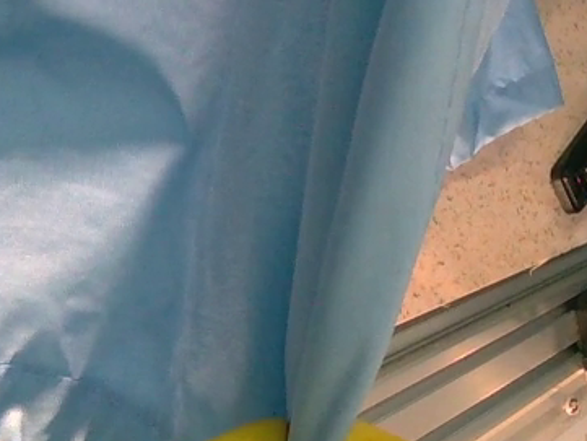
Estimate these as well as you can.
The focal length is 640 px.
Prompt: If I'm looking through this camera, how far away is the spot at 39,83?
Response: ~21.6 centimeters

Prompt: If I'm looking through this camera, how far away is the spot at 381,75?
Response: ~8.6 centimeters

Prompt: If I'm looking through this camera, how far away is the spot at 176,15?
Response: ~22.6 centimeters

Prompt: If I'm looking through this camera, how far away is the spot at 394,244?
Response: ~8.4 centimeters

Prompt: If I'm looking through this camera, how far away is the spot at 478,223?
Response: ~37.4 centimeters

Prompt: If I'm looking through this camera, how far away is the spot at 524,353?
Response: ~39.6 centimeters

